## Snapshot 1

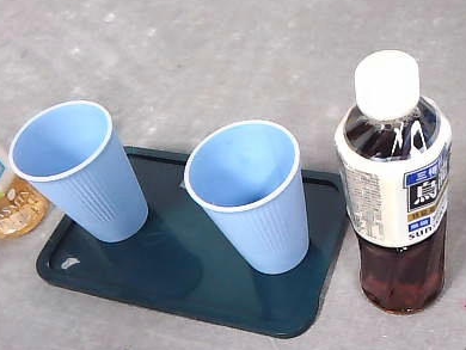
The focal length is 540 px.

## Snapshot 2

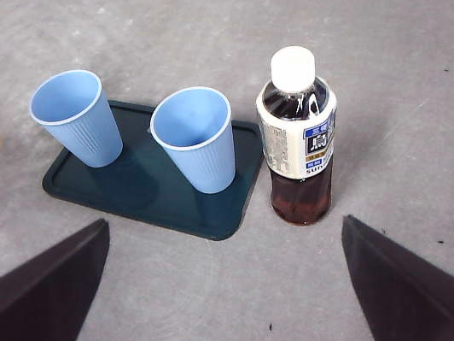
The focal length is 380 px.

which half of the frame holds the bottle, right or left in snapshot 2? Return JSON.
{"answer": "right"}
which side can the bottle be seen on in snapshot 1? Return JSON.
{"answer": "right"}
